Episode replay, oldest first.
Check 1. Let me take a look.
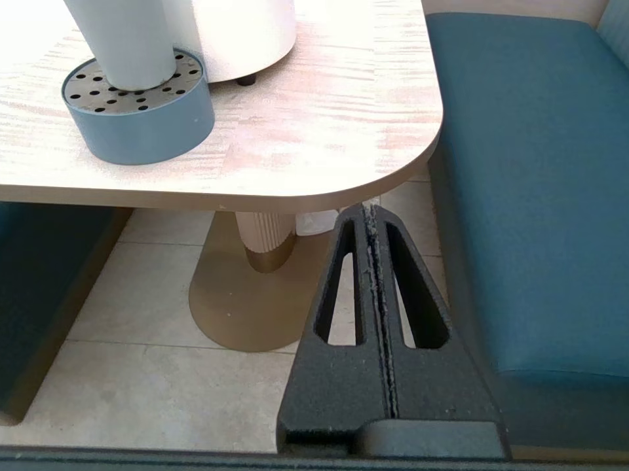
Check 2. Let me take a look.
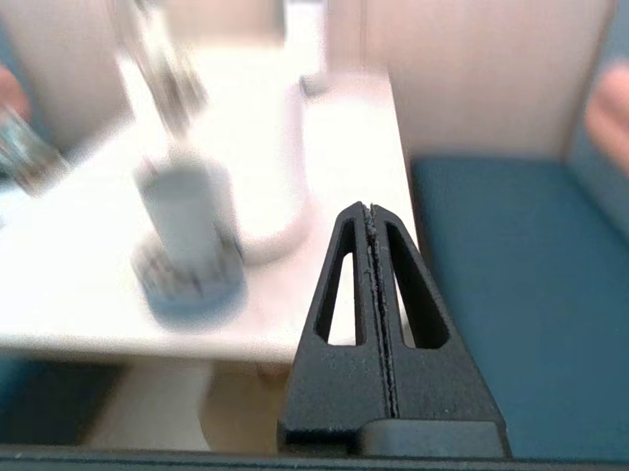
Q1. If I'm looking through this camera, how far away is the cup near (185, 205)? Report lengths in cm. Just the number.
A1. 43.3

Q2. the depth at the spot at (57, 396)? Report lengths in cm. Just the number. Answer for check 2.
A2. 99.0

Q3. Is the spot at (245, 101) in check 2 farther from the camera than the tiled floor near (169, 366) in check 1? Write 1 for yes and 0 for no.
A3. 0

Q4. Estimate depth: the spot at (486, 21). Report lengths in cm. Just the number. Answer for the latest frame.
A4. 125.4

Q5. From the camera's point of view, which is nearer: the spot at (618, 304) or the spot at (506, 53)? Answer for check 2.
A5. spot at (618, 304)

